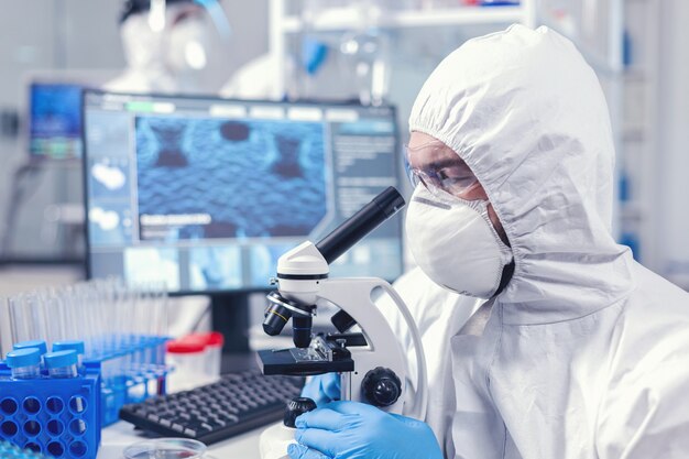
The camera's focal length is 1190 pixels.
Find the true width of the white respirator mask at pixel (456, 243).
about 0.4 feet
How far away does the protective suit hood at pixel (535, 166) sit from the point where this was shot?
about 4.3 feet
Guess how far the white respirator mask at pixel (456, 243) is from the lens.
about 4.4 feet
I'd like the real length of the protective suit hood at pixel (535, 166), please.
about 1.1 feet
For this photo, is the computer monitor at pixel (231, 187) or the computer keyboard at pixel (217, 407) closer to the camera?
the computer keyboard
